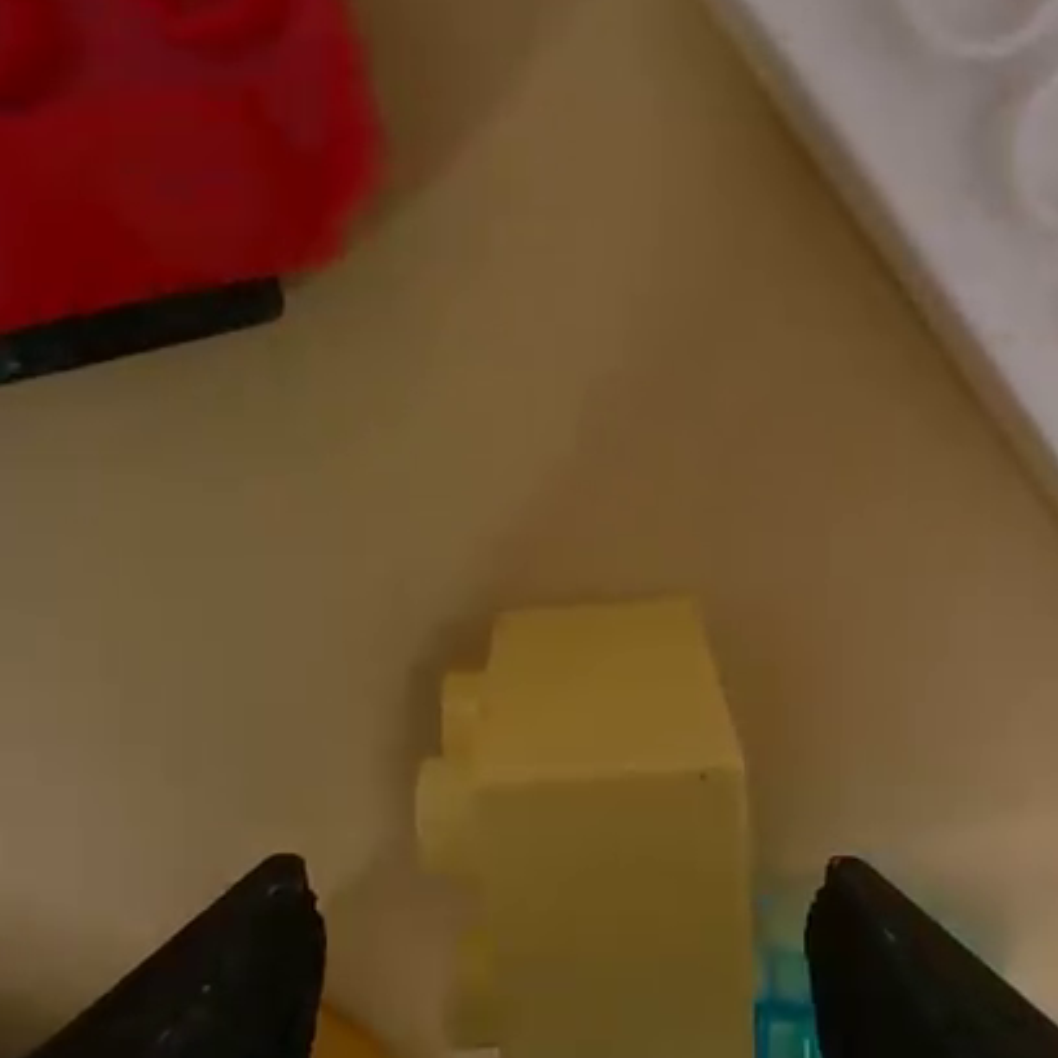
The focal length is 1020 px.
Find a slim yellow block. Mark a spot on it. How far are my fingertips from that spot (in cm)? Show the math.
Where the fingertips would meet: pixel (561, 914), depth ≈ 9.5 cm
Slim yellow block: pixel (582, 797), depth ≈ 7.2 cm
Forward = object depth - fingertip depth = 7.2 - 9.5 = -2.3 cm
Right of the fingertips ≈ 0.1 cm
Down from the fingertips ≈ -1.7 cm
Total distance = sqrt(forward^2 + right^2 + down^2) = sqrt((-2.3)^2 + 0.1^2 + (-1.7)^2) = 2.9 cm
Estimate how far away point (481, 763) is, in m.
0.07
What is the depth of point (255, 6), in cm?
6.6
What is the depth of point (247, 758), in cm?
10.6
